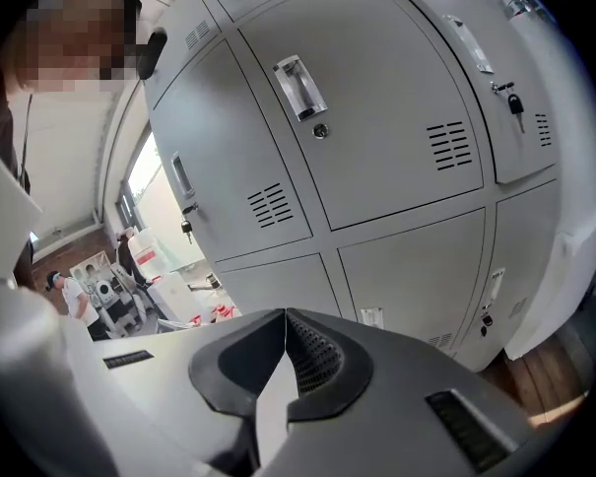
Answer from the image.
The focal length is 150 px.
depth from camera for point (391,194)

18.6 cm

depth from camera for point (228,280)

35.5 cm

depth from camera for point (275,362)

8.9 cm

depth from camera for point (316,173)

20.2 cm

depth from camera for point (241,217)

26.5 cm

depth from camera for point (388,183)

18.1 cm

